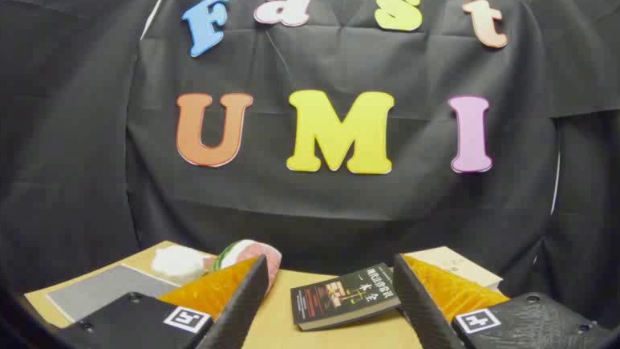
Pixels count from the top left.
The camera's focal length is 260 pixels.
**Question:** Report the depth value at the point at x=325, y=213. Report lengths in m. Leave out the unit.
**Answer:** 0.851

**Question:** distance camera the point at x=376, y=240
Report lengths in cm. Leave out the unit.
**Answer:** 83.5

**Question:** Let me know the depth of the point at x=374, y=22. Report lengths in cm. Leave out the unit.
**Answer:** 78.7

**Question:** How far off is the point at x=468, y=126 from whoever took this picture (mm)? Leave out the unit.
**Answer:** 758

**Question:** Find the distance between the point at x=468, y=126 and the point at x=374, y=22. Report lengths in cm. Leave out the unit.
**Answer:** 56.4

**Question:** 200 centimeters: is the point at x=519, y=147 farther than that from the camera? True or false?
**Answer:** false

